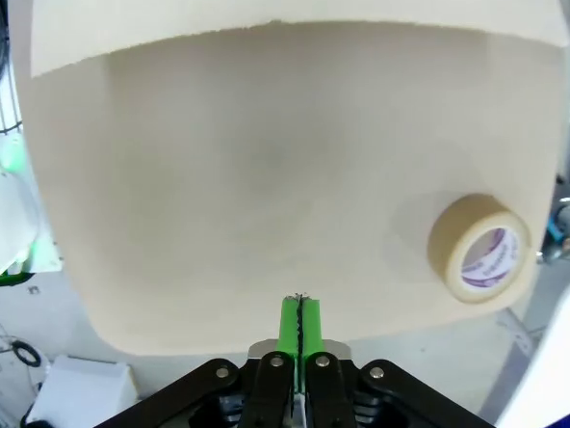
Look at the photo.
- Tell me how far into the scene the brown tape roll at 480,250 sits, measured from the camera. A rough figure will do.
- roughly 34 centimetres
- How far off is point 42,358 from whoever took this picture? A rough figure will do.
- roughly 167 centimetres
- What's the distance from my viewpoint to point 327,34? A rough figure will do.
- roughly 27 centimetres
